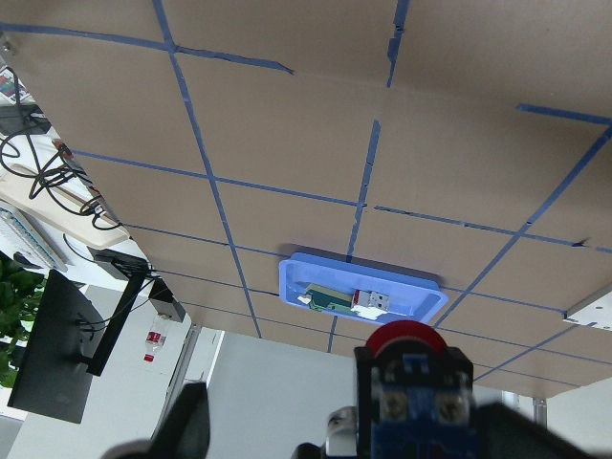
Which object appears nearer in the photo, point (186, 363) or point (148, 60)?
point (148, 60)

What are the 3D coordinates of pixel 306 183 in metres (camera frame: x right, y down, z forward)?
(0.000, -0.070, 0.654)

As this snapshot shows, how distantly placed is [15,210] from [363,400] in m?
1.270

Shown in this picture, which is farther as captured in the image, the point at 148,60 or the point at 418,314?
the point at 418,314

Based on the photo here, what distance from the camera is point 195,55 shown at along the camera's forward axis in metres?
0.489

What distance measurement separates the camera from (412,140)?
52.8 centimetres

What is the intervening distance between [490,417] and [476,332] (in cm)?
95.9

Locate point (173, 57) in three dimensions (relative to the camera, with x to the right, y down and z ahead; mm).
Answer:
(-150, -195, 499)

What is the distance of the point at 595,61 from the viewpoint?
0.394 meters

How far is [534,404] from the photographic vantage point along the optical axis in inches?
56.48

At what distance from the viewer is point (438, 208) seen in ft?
2.092

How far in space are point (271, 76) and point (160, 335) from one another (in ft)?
4.220

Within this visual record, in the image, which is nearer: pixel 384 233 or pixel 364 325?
pixel 384 233

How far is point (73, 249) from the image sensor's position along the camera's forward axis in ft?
4.376

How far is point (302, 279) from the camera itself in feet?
3.188

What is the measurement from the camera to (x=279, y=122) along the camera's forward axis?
553 mm

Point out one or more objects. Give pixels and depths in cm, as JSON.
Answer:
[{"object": "button", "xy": [412, 382], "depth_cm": 15.1}]

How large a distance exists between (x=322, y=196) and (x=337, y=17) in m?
0.300
